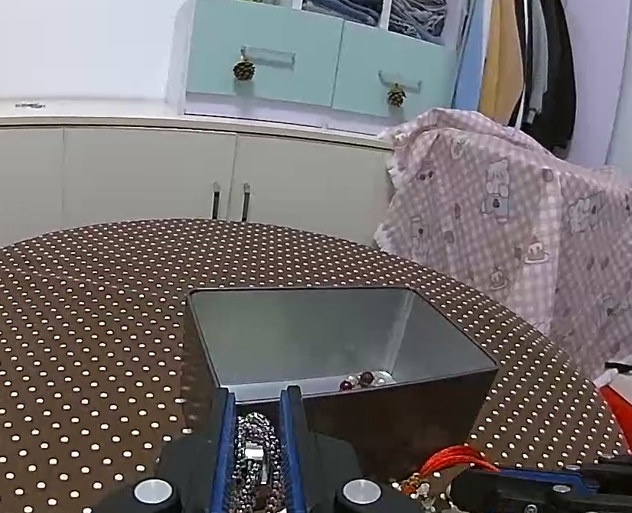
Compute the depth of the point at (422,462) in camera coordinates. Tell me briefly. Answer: The point at (422,462) sits about 22 centimetres away.
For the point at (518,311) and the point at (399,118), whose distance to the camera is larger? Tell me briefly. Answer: That's the point at (399,118).
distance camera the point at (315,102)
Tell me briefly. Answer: 114 centimetres, roughly.
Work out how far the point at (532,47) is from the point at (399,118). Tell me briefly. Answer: It's about 52 centimetres.
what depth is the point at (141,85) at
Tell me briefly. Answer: I'd say 128 centimetres.
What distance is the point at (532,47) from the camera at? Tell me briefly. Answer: It's roughly 124 centimetres from the lens.
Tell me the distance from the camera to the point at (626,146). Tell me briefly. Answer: I'd estimate 127 centimetres.
